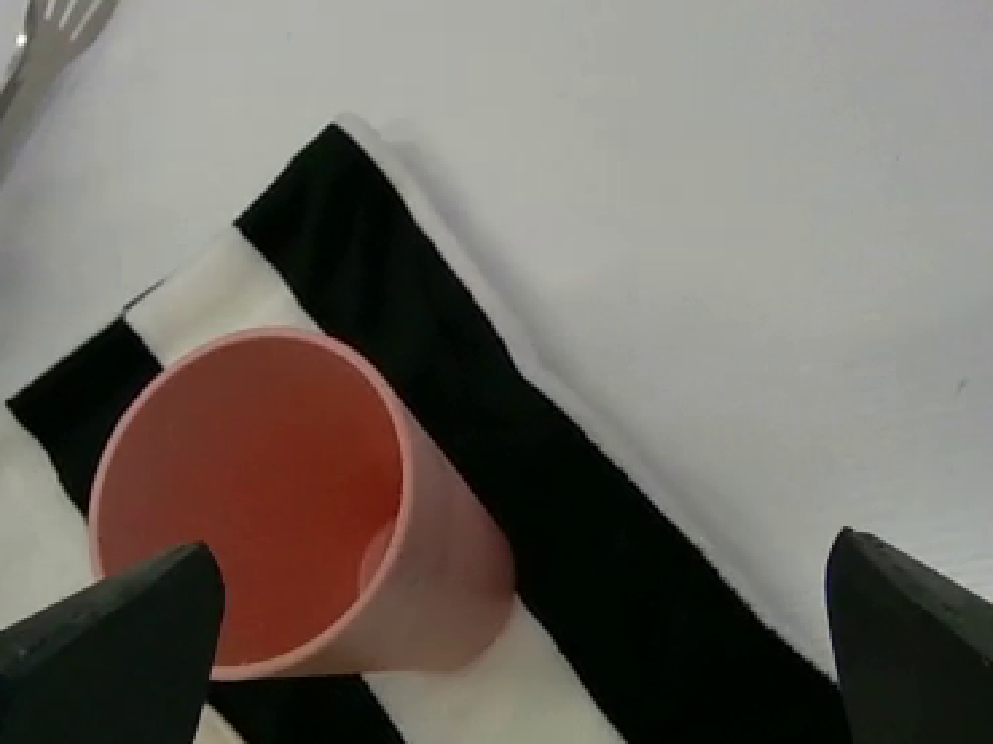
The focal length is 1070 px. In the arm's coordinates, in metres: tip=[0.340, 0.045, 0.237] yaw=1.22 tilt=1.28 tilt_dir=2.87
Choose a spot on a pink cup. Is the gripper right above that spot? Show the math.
Pink cup: at (269, 447)
Where the gripper would land: (715, 728)
Offset right in the picture ≈ -0.109 m
Offset up in the picture ≈ 0.072 m
Picture right, in the arm's axes = (cos(yaw), sin(yaw)) = (cos(1.22), sin(1.22)) = (0.344, 0.939)
Picture up, in the arm's axes = (-sin(yaw), cos(yaw)) = (-0.939, 0.344)
Move = offset right * picture right + offset up * picture up = -0.109 * (0.344, 0.939) + 0.072 * (-0.939, 0.344) = (-0.105, -0.078) m
Goal = tip + move = (0.340, 0.045) + (-0.105, -0.078) = (0.235, -0.033) m
Length of the move = sqrt((-0.105)^2 + (-0.078)^2) = 0.131 m
Lined up (within 0.02 m)? 0.131 >= 0.02, so no
